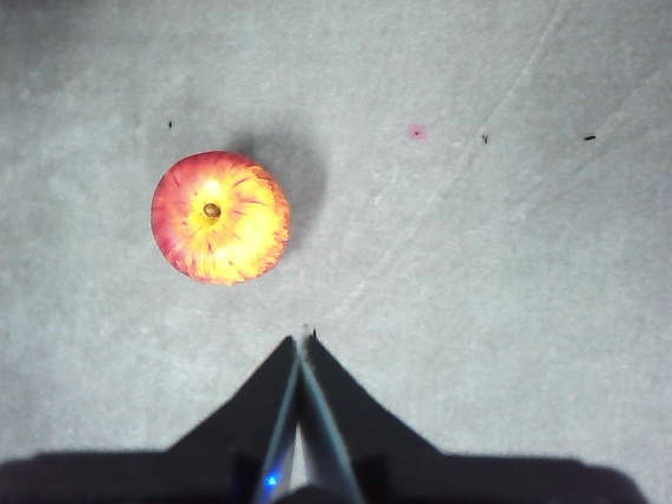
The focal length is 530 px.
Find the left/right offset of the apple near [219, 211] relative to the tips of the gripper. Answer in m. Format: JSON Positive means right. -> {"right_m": -0.043}
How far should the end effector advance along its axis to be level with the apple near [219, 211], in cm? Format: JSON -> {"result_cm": 15.6}
